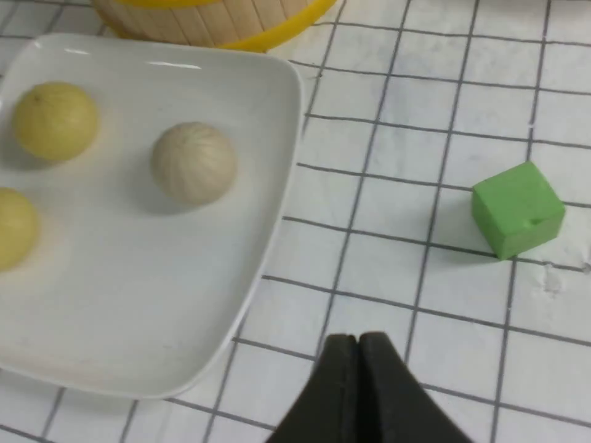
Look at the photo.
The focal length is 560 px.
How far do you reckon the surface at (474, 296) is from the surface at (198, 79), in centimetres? 25.4
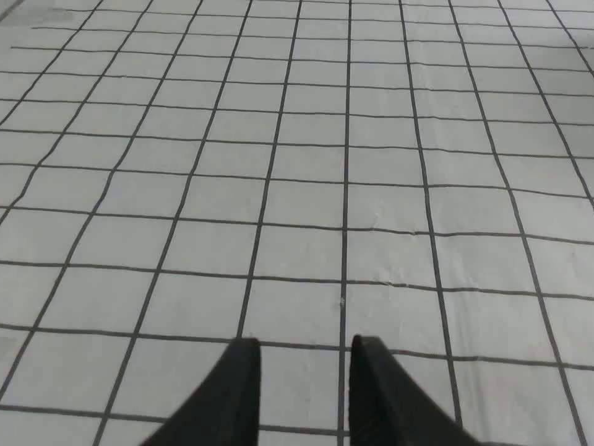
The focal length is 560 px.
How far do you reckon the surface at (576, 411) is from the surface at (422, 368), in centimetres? 6.3
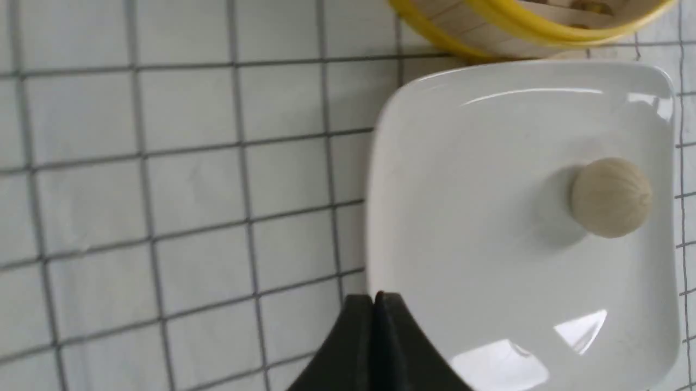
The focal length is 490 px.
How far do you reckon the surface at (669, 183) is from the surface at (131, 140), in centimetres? 38.2
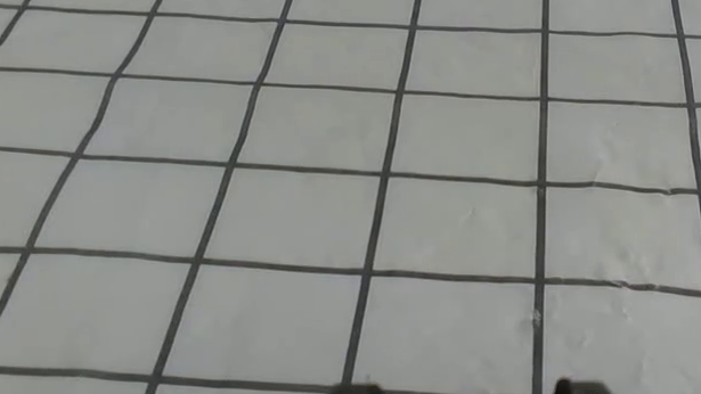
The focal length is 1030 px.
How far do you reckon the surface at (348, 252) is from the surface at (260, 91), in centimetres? 8.1
